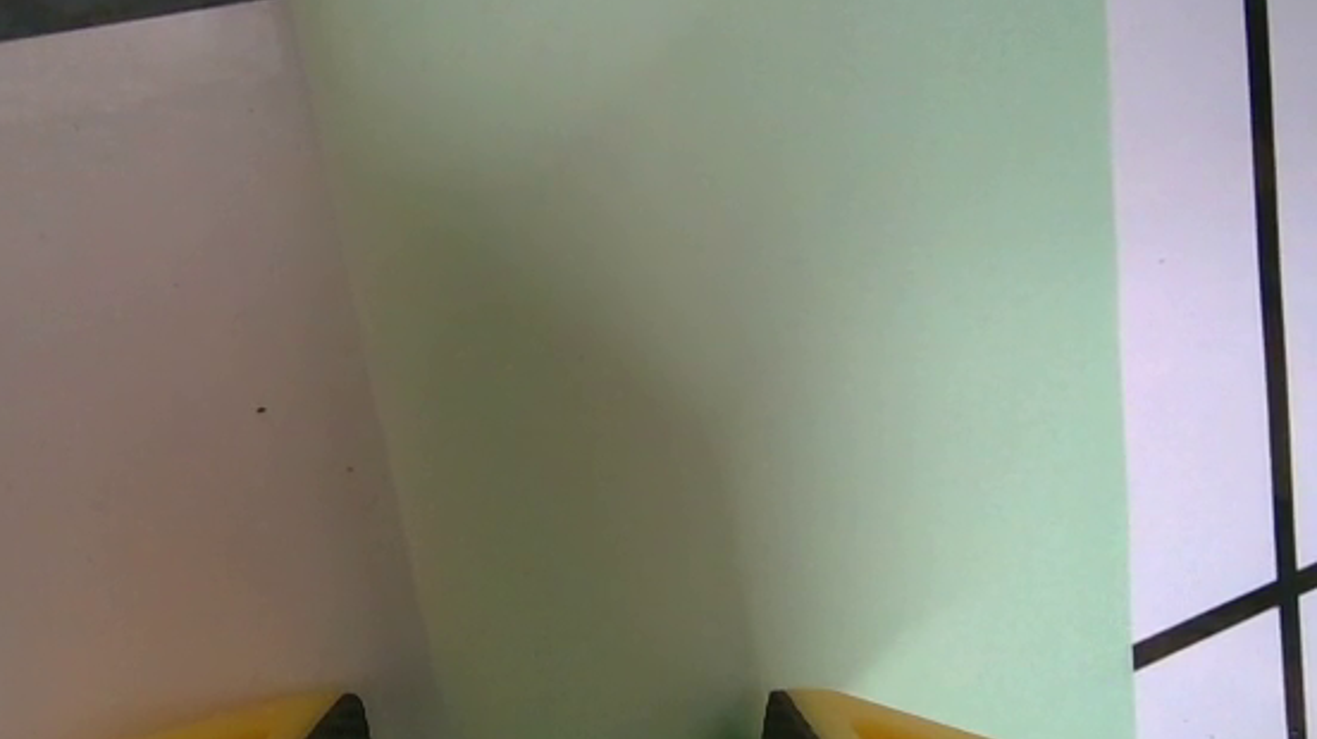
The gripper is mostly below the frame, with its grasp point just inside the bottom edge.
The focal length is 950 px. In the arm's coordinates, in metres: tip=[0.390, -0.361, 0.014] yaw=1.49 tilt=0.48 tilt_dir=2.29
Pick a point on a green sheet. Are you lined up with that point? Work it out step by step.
Green sheet: pixel (721, 172)
Going straight down, the gripper lands at: (550, 714)
Error right in the picture ≈ 0.019 m
Error up in the picture ≈ 0.055 m
Picture right, in the arm's axes = (cos(yaw), sin(yaw)) = (cos(1.49), sin(1.49)) = (0.081, 0.997)
Picture up, in the arm's axes = (-sin(yaw), cos(yaw)) = (-0.997, 0.081)
Move = error right · picture right + error up · picture up = 0.019 · (0.081, 0.997) + 0.055 · (-0.997, 0.081) = (-0.053, 0.023) m
New position = tip + move = (0.390, -0.361) + (-0.053, 0.023) = (0.337, -0.338) m
Distance to move = √((-0.053)² + 0.023²) = 0.058 m
Lined up (within 0.02 m)? 0.058 ≥ 0.02, so no
